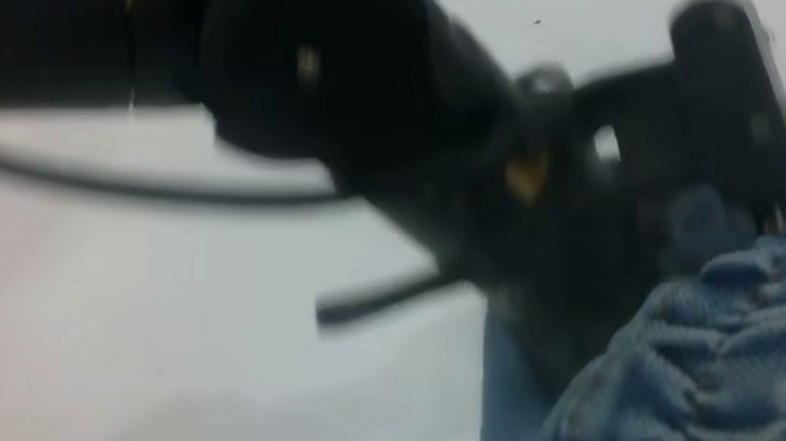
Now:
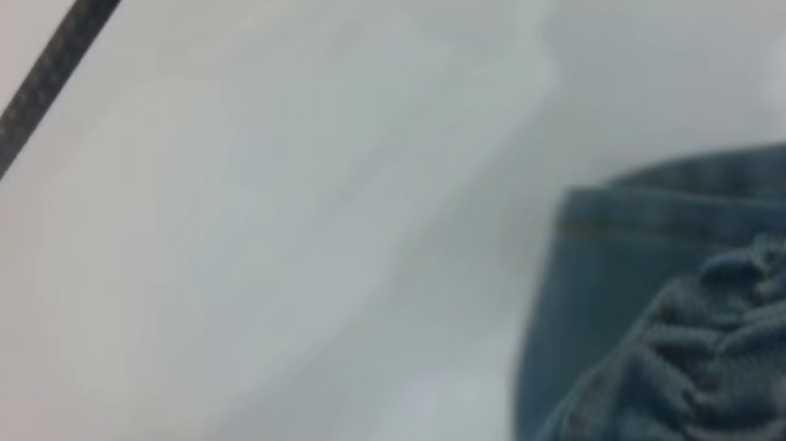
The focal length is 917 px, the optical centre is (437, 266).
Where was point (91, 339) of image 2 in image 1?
[176, 280]
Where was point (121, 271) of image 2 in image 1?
[208, 229]
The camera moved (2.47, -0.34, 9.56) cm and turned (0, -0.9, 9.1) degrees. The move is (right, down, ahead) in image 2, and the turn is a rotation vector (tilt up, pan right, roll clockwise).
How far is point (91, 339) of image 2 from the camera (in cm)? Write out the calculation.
In image 1: (176, 280)
Lens distortion: small
Corrected for the turn = (176, 280) rotated by (0, 0.9, -9.1) degrees = (197, 320)
Parallax in x = 197 − 91 = 106 px
Pixels from centre = 197 − 437 = -240 px
Depth = (focal length × move right − pixels from centre × move ahead) / parallax = (917 × 2.47 − (-240) × 9.56) / 106 = (2264.99 − (-2294.4)) / 106 = 4559.39 / 106 = 43.0 cm
